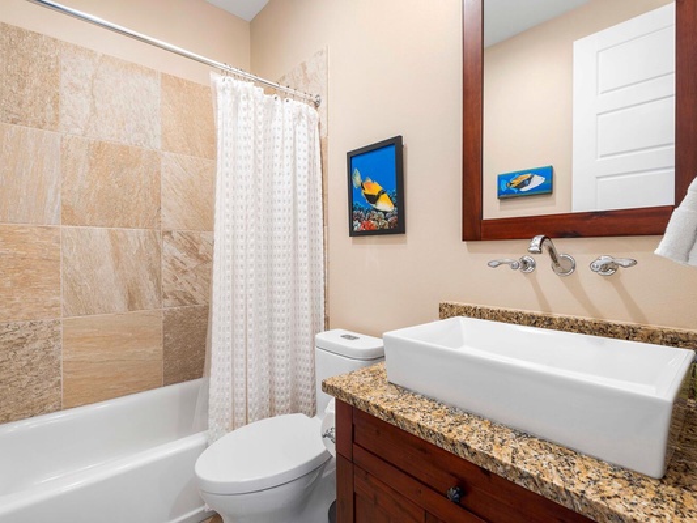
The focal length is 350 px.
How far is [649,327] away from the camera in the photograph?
93cm

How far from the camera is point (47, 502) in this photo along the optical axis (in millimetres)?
1171

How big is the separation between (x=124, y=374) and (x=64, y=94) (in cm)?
149

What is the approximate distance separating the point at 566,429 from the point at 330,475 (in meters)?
1.21

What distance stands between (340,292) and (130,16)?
6.39 feet

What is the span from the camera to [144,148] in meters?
1.94

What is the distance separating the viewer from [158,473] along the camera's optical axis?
55.9 inches

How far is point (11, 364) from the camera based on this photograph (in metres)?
1.59

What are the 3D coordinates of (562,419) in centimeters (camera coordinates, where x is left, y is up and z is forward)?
(-39, -29, 65)

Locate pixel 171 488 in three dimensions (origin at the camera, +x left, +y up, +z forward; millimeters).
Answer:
(755, -968, 1460)

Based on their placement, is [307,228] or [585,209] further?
[307,228]

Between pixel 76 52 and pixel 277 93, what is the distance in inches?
40.6

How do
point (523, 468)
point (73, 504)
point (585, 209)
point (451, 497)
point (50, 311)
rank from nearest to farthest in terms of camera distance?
point (523, 468) < point (451, 497) < point (585, 209) < point (73, 504) < point (50, 311)

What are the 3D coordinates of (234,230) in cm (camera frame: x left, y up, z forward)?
(52, 14, 156)

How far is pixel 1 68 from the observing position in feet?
5.08

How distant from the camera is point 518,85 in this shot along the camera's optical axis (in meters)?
1.17

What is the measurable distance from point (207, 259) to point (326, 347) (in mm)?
1107

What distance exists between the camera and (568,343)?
99 cm

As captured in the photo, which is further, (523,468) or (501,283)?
(501,283)

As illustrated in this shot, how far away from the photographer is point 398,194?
4.96 feet

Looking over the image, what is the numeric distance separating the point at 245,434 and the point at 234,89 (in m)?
1.52

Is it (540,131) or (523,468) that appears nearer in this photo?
(523,468)

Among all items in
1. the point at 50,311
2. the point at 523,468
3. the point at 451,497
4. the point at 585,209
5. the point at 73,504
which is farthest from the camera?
the point at 50,311
